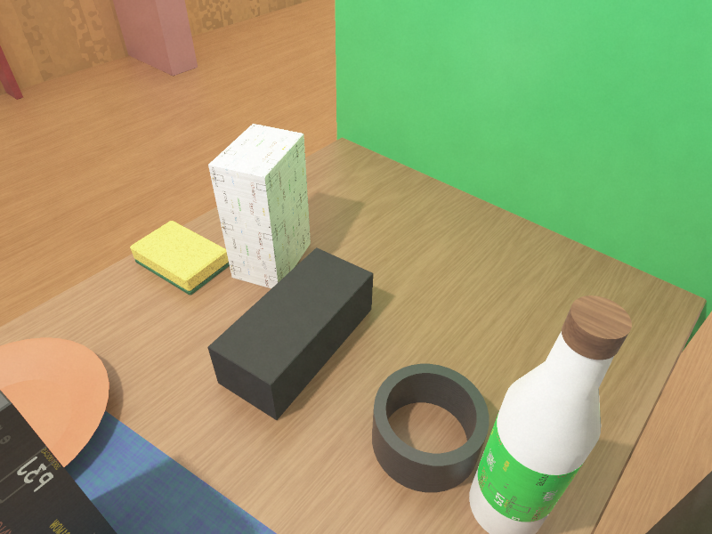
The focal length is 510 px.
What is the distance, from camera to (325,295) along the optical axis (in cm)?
51.3

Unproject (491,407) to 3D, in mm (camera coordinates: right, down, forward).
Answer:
(129, 134, 489)

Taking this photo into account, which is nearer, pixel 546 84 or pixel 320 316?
pixel 320 316

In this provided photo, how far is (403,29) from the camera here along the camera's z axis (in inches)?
26.68

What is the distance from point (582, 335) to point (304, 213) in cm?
40.7

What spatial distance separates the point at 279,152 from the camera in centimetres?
52.4

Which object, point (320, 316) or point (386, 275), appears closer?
point (320, 316)

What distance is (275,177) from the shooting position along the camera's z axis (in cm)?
51.4

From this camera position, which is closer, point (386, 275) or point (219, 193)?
point (219, 193)

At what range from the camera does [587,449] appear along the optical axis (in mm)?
309

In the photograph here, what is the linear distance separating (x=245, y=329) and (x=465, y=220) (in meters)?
0.36

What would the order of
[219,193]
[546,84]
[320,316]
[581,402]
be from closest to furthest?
[581,402], [320,316], [219,193], [546,84]

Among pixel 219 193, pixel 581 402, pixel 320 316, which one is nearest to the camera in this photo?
pixel 581 402

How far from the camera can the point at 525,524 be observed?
0.38 m

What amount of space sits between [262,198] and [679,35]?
0.43 m

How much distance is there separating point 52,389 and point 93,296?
0.13m

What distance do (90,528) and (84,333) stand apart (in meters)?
0.28

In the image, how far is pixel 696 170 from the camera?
21.02 inches

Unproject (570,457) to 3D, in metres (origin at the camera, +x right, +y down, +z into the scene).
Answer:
(0.128, 0.115, 0.308)

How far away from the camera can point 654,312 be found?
0.58m

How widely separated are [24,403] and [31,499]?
25.7cm

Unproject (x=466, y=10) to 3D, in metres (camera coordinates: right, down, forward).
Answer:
(0.131, -0.304, 0.607)

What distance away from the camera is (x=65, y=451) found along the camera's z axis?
435 millimetres
